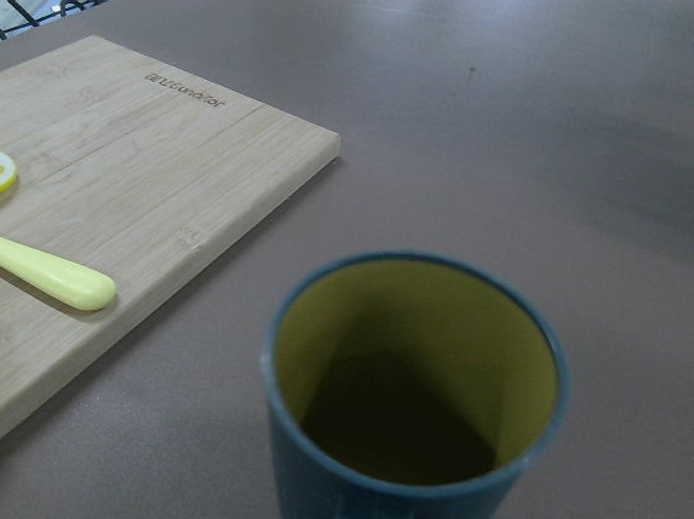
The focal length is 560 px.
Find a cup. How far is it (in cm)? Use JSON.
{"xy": [416, 375], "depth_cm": 19.6}
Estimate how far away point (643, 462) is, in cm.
24.1
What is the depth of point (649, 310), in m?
0.307
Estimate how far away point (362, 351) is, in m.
0.193
